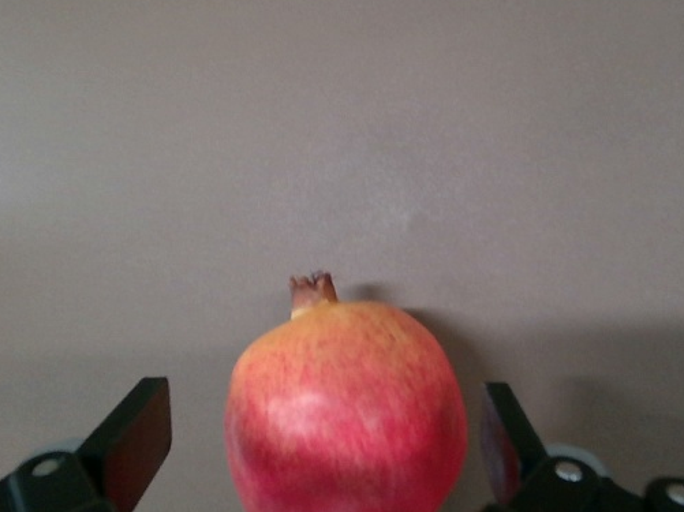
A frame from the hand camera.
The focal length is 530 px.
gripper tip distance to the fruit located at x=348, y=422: 30 mm
